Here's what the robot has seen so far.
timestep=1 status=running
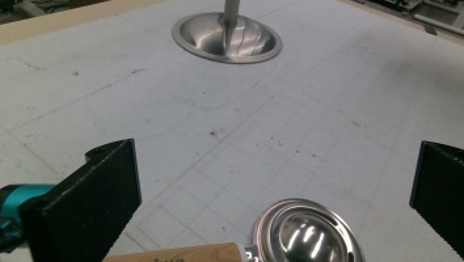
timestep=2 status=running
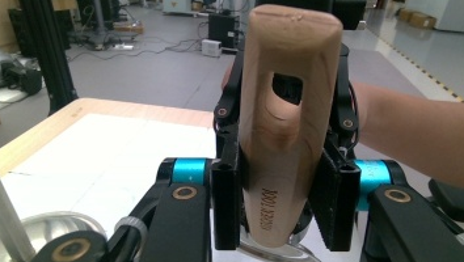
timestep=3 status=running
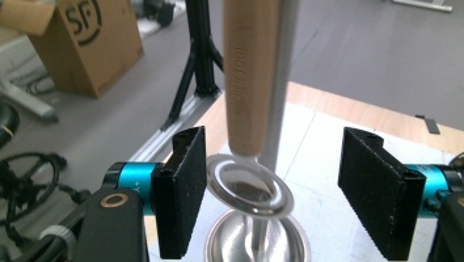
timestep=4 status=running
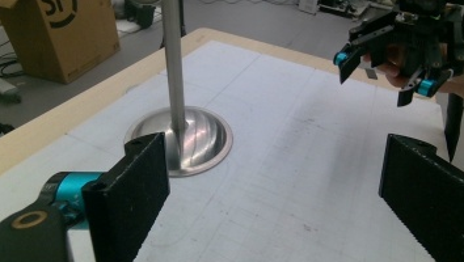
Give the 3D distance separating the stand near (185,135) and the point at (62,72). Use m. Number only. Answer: 1.482
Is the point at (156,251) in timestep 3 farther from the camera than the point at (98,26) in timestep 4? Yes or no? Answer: no
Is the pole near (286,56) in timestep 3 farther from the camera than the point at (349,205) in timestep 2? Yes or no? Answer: yes
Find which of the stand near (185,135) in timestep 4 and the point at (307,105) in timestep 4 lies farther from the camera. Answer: point at (307,105) in timestep 4
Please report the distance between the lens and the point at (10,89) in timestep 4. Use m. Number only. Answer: 1.421
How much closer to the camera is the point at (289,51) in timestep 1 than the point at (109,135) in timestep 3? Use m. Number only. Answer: 1.037
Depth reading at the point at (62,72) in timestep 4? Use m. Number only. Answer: 1.569
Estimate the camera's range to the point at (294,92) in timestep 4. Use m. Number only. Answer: 0.519
